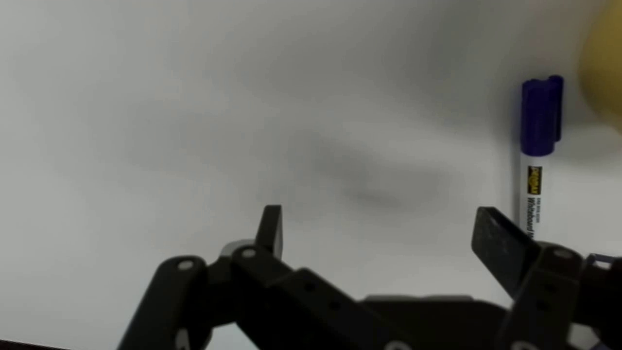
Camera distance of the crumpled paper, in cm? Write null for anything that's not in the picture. null
Is there a dark blue cap in this image? Yes
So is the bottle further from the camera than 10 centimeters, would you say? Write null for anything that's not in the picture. null
